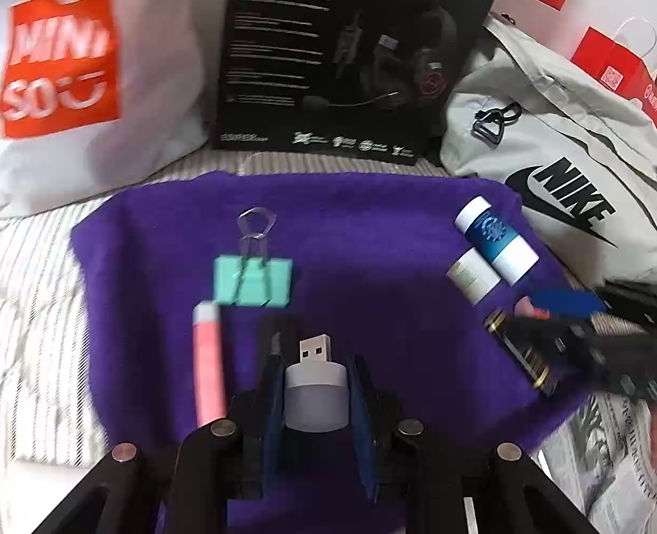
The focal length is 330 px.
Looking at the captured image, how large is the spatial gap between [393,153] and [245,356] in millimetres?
250

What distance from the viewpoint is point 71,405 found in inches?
4.87

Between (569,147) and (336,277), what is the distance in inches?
10.92

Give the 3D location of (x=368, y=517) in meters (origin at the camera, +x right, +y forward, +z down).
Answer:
(0.021, 0.124, 0.121)

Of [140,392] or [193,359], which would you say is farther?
[193,359]

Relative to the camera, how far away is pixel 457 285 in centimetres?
22.3

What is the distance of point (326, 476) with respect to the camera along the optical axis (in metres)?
0.135

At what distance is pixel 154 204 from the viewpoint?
0.178 metres

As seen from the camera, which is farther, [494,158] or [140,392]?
[494,158]

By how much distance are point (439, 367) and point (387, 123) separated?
22.0 cm

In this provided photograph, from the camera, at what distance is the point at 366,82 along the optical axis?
9.70 inches

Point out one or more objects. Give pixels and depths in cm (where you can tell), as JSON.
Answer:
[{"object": "green binder clip", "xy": [253, 279], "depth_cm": 17.9}, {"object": "white shopping bag", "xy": [64, 71]}, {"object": "pink tube", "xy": [208, 359], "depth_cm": 14.4}, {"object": "small grey-white USB light", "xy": [317, 397], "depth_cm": 10.1}, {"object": "purple towel", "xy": [373, 242], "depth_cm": 23.8}, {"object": "black stick", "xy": [278, 335], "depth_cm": 16.6}]

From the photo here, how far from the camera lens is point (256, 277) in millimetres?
179

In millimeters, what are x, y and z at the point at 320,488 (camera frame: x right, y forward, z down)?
(-3, 131, 106)

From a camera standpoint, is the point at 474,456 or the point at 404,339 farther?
the point at 404,339

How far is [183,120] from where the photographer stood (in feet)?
0.740

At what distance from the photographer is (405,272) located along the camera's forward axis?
0.228 meters

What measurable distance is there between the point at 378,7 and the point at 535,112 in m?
0.196
